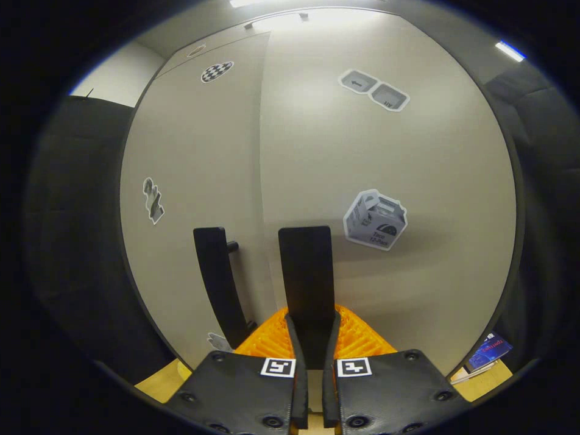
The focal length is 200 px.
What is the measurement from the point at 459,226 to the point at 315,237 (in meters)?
0.12

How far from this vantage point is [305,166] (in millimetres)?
141

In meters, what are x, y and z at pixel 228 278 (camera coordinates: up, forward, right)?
(-0.050, 0.135, -0.047)

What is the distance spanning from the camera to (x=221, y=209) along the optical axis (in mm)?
169

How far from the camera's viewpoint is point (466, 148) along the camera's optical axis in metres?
0.11

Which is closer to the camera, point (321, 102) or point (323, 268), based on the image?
point (323, 268)

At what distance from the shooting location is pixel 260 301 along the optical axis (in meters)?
0.17

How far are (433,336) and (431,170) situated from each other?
18.3 cm

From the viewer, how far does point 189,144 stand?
0.17 metres

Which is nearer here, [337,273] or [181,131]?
[337,273]

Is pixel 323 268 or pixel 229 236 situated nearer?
pixel 323 268

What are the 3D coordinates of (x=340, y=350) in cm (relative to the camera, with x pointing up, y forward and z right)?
(-7.2, 7.2, 2.2)

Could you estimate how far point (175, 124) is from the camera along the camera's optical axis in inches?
7.14

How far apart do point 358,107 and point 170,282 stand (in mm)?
285

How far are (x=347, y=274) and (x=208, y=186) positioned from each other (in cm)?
15.0

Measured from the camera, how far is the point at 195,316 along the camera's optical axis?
19.5 centimetres

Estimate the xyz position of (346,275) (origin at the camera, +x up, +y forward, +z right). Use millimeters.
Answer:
(-50, 139, 43)

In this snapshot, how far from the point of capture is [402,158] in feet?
0.40

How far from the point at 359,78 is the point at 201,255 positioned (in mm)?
215

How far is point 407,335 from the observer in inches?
5.07

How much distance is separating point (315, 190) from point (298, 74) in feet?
0.43
